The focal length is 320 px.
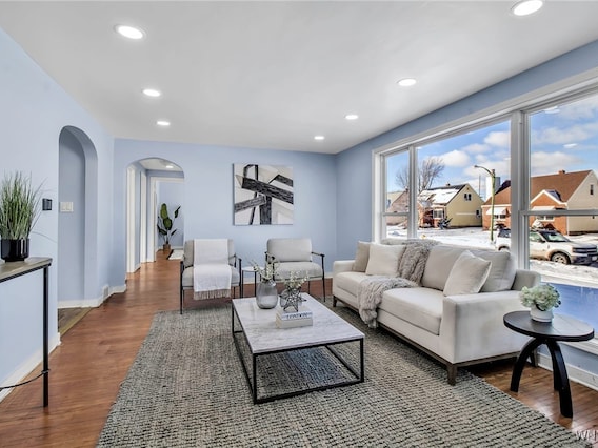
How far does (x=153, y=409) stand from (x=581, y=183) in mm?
3366

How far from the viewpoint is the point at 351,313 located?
3.88m

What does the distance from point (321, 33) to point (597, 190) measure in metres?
2.26

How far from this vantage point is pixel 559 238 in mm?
2517

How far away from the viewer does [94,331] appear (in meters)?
3.25

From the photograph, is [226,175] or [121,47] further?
[226,175]

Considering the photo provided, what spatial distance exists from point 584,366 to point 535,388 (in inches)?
17.1

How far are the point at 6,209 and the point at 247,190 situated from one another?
3722 mm

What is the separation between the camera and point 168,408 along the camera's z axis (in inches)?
76.5

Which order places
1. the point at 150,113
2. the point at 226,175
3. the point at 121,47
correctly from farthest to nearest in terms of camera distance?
1. the point at 226,175
2. the point at 150,113
3. the point at 121,47

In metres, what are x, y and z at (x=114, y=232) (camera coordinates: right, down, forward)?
(-2.80, 0.13, 4.82)

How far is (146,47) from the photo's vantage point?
229cm

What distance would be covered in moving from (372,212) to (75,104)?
157 inches

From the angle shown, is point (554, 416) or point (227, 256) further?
point (227, 256)

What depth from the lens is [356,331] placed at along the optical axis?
7.40 feet

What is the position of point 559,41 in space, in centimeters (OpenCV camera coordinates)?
(182, -127, 219)

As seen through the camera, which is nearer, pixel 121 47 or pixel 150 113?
pixel 121 47

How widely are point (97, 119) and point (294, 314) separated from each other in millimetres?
3555

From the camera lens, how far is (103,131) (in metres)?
4.35

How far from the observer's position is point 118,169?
16.0 ft

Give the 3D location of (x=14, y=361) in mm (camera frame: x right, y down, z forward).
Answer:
(-2006, 968, 2244)

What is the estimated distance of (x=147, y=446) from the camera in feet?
5.31

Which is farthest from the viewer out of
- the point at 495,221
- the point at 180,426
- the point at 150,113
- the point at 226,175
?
the point at 226,175
